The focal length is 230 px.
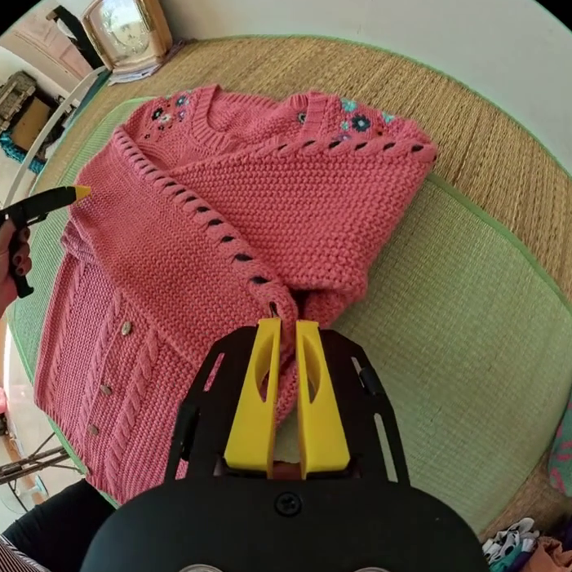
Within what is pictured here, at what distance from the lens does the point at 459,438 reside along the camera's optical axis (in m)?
0.164

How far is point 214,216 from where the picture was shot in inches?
8.11

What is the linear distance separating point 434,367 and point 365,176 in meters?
0.189

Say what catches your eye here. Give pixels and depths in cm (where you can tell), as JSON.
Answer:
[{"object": "green mat", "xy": [467, 314], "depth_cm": 18.8}, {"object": "pink cardigan", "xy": [221, 241]}]

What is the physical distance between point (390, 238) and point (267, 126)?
0.196 m

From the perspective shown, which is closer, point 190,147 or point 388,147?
point 388,147

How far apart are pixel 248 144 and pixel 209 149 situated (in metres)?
0.050

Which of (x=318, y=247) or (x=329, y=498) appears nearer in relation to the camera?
(x=329, y=498)

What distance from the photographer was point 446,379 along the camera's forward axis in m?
0.181

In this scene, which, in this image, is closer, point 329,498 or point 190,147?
point 329,498

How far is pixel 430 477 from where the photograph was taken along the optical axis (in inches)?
6.33

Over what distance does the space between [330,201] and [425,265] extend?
11.3 cm

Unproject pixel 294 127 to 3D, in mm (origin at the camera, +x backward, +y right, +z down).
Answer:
(-251, 9, -194)

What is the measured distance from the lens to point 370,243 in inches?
7.03

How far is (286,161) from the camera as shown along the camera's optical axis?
0.207 m

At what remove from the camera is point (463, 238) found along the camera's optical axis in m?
0.203

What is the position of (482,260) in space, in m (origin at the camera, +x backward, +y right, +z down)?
(-0.193, 0.207, -0.037)

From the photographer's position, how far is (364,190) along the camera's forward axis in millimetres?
188
